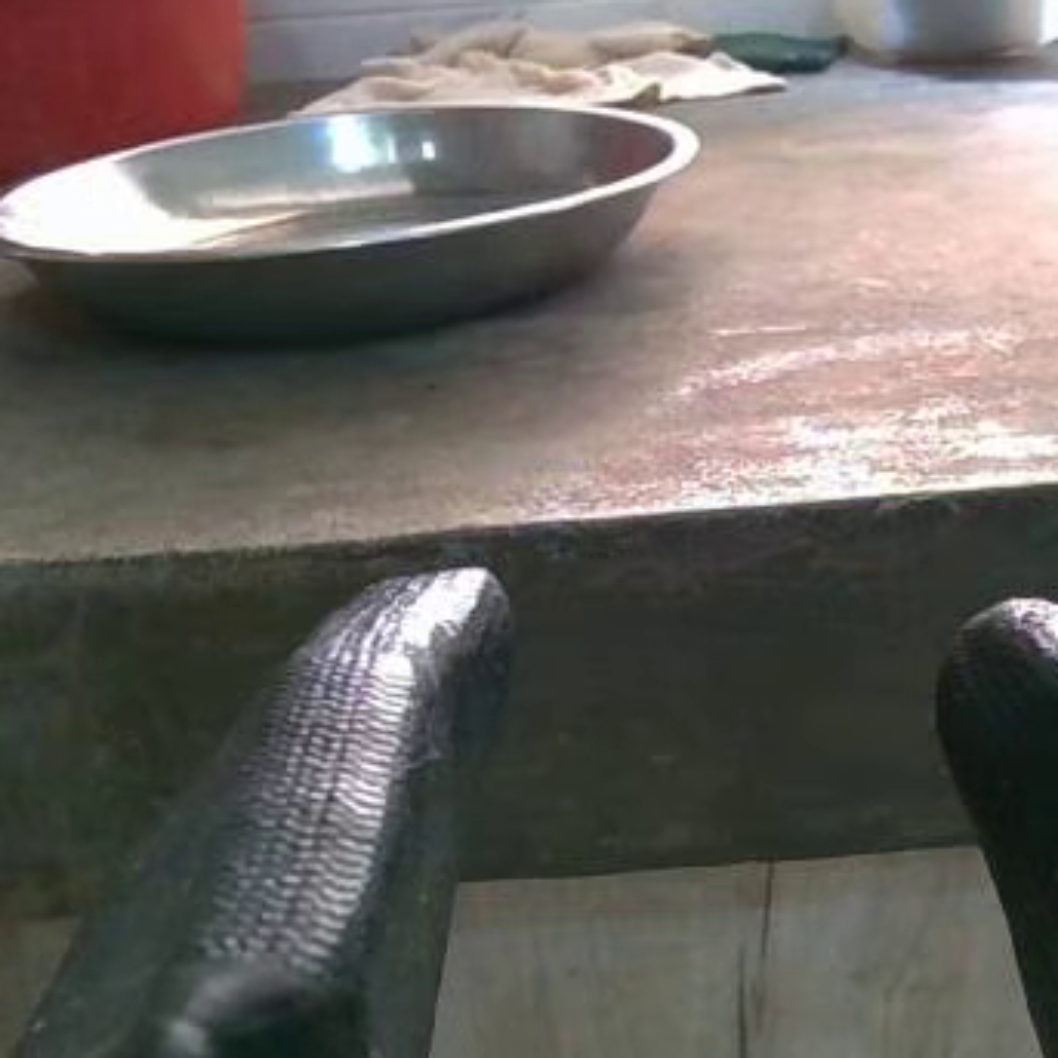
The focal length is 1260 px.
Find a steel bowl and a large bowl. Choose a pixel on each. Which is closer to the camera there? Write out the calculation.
Steel bowl: pixel (417, 254), depth ≈ 26.7 cm
Large bowl: pixel (917, 1), depth ≈ 60.8 cm
Compare the depths: 26.7 < 60.8
Closer: steel bowl
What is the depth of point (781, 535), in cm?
20.5
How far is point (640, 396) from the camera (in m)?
0.253
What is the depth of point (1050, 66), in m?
0.602
